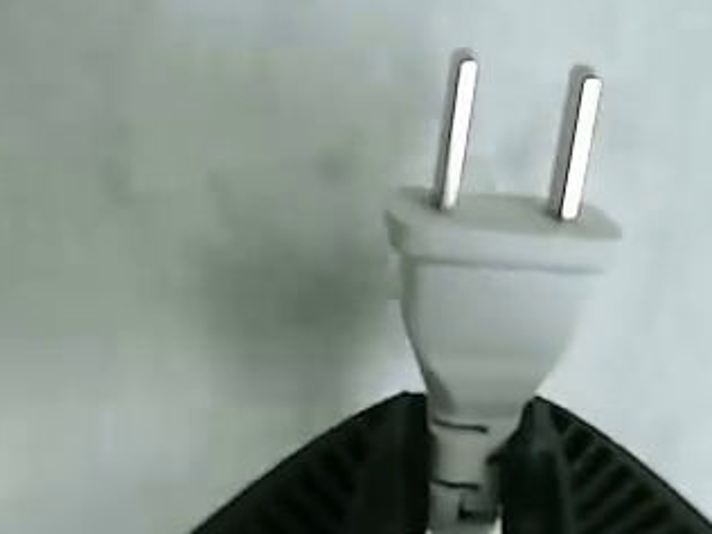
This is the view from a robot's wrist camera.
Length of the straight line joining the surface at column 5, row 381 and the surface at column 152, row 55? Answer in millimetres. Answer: 51mm
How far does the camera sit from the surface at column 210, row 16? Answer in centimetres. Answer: 14.5cm
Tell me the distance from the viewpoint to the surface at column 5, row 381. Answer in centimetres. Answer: 15.4cm
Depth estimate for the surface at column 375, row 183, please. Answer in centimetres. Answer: 14.9cm
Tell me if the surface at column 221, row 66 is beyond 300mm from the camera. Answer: no
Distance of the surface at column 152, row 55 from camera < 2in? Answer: no
